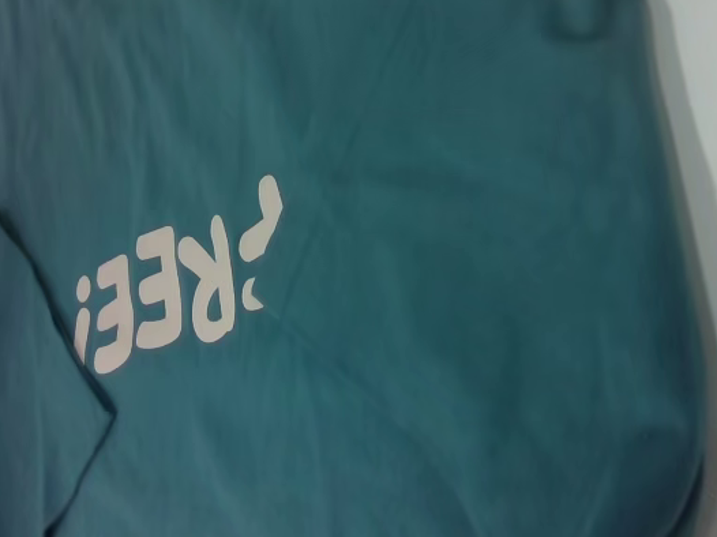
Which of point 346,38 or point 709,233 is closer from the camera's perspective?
point 709,233

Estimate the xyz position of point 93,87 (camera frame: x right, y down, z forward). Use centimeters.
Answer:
(-13.5, -9.3, 42.7)

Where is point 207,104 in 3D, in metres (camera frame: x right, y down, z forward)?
(-0.064, -0.070, 0.355)

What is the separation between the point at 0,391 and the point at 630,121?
0.404 metres

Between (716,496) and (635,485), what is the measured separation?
19 mm

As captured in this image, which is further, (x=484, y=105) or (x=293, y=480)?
(x=293, y=480)

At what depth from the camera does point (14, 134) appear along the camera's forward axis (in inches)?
19.54

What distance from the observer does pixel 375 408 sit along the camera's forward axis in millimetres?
277

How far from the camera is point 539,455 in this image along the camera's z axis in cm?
22.9

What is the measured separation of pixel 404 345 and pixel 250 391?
0.281 ft

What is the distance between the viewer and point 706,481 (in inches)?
8.02

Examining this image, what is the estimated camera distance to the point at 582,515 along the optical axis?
21.8cm

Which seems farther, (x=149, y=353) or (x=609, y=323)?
(x=149, y=353)

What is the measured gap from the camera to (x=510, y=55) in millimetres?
241

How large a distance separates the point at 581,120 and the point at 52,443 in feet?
1.105

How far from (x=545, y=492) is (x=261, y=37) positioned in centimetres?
20.5

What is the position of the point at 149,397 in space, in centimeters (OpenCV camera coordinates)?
(-9.5, 5.9, 38.0)

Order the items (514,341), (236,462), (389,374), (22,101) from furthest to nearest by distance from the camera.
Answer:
(22,101) > (236,462) > (389,374) > (514,341)

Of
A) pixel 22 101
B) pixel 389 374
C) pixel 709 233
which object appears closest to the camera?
pixel 709 233

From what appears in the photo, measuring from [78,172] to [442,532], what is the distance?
11.18 inches

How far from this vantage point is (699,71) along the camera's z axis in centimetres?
20.5

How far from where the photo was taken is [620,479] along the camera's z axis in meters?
0.212

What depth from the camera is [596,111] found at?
22.1cm
